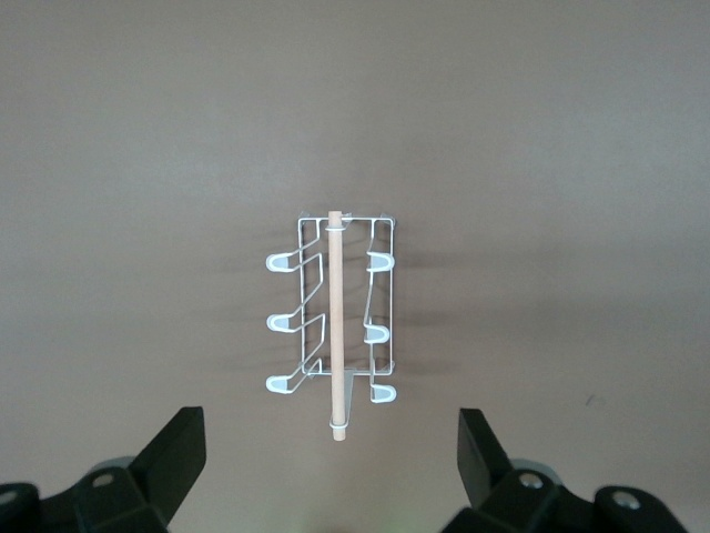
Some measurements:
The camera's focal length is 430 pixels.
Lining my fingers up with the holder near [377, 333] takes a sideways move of 31 millimeters right.
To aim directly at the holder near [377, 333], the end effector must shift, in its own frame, down.
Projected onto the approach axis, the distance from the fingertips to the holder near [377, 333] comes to 303 millimeters.
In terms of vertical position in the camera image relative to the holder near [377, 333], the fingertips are further down.
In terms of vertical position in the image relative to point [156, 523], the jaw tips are further up.
